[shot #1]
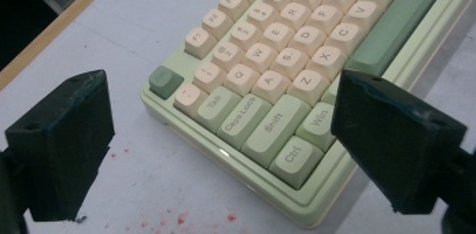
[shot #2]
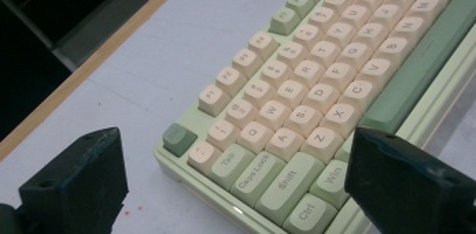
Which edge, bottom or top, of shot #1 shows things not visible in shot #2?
bottom
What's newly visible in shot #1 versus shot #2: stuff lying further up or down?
down
